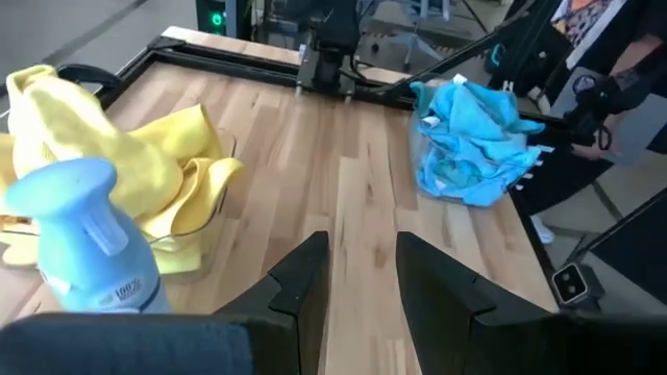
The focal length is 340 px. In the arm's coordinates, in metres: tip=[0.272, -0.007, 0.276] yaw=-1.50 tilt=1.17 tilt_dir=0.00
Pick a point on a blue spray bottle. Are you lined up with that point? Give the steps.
Blue spray bottle: at (96, 260)
Going straight down, the gripper lands: below the image
Offset right in the image ≈ -0.131 m
Offset up in the image ≈ 0.041 m
Image right, in the arm's axes = (cos(yaw), sin(yaw)) = (cos(-1.50), sin(-1.50)) = (0.071, -0.997)
Image up, in the arm's axes = (-sin(yaw), cos(yaw)) = (0.997, 0.071)
Move = offset right × image right + offset up × image up = -0.131 × (0.071, -0.997) + 0.041 × (0.997, 0.071) = (0.032, 0.134) m
Goal = tip + move = (0.272, -0.007) + (0.032, 0.134) = (0.304, 0.127) m
Distance to move = √(0.032² + 0.134²) = 0.138 m
Lined up (within 0.02 m)? 0.138 ≥ 0.02, so no
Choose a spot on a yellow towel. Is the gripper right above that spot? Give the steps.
Yellow towel: at (73, 131)
Going straight down, the gripper lands: below the image
Offset right in the image ≈ -0.255 m
Offset up in the image ≈ 0.218 m
Image right, in the arm's axes = (cos(yaw), sin(yaw)) = (cos(-1.50), sin(-1.50)) = (0.071, -0.997)
Image up, in the arm's axes = (-sin(yaw), cos(yaw)) = (0.997, 0.071)
Move = offset right × image right + offset up × image up = -0.255 × (0.071, -0.997) + 0.218 × (0.997, 0.071) = (0.199, 0.270) m
Goal = tip + move = (0.272, -0.007) + (0.199, 0.270) = (0.471, 0.263) m
Distance to move = √(0.199² + 0.270²) = 0.335 m
Lined up (within 0.02 m)? 0.335 ≥ 0.02, so no
